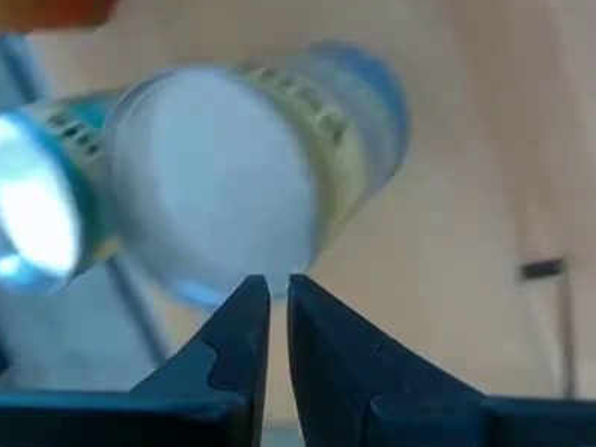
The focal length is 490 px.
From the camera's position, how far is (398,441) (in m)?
0.053

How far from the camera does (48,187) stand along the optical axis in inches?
5.88

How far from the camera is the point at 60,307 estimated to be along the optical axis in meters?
1.921

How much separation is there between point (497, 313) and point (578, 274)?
0.058m

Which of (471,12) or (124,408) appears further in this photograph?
(471,12)

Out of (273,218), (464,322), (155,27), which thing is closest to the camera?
(273,218)

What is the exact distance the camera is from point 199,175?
12.5 centimetres

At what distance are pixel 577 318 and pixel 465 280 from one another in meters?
0.070

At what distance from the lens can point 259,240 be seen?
0.126 meters

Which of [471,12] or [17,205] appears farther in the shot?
[471,12]

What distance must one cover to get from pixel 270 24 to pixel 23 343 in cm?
242.3

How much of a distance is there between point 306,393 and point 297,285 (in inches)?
0.84

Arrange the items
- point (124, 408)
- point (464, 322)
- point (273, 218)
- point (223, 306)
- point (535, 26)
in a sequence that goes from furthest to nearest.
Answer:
1. point (464, 322)
2. point (535, 26)
3. point (273, 218)
4. point (223, 306)
5. point (124, 408)

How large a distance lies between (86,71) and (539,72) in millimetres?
259

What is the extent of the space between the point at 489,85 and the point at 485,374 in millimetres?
212

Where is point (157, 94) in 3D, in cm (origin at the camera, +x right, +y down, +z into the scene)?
(-3.6, -3.3, 12.2)

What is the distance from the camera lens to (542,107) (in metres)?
0.309

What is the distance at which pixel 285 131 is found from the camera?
115 millimetres

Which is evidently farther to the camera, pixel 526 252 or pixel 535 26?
pixel 526 252

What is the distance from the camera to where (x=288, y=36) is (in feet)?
0.649

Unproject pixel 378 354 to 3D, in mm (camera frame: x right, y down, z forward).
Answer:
(11, 19, 72)

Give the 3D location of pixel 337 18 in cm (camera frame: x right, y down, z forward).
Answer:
(1.5, -7.8, 18.8)

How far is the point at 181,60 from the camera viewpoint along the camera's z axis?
221 millimetres
